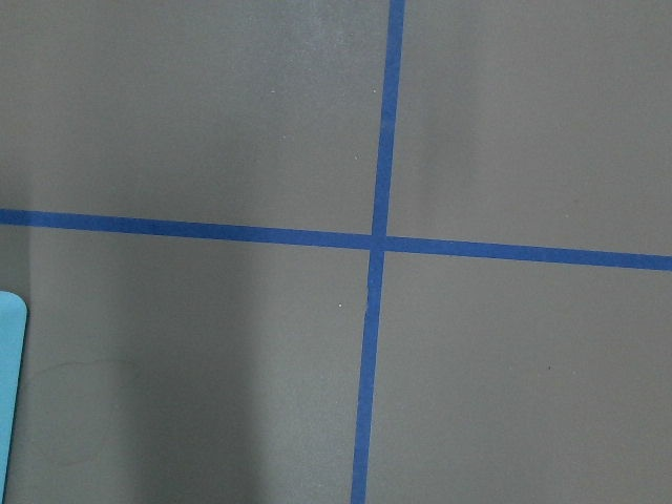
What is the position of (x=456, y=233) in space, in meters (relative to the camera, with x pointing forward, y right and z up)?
(0.329, 0.081, 0.011)

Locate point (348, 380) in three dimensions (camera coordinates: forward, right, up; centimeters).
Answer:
(33.1, 0.8, -8.9)

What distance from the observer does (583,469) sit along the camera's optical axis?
34.3 centimetres

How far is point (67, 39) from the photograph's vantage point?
30.9 centimetres

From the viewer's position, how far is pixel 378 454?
1.097ft

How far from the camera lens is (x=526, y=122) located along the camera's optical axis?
1.073 ft

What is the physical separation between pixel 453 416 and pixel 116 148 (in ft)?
0.95

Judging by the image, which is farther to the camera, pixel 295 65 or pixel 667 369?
pixel 667 369

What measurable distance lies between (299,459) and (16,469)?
0.19m

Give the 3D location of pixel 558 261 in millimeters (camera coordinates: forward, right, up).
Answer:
(333, 153, -8)

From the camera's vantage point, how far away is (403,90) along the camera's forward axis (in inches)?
12.67

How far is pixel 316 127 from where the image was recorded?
32.0cm

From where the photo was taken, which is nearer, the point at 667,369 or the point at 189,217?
the point at 189,217

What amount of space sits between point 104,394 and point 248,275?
0.408 feet

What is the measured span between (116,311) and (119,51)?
0.553 ft

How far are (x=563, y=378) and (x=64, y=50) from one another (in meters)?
0.40

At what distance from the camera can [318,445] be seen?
1.089 feet

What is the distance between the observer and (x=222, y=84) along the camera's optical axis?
316 millimetres

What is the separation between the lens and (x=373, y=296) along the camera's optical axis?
1.077ft

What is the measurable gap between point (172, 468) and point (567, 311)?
0.955 ft
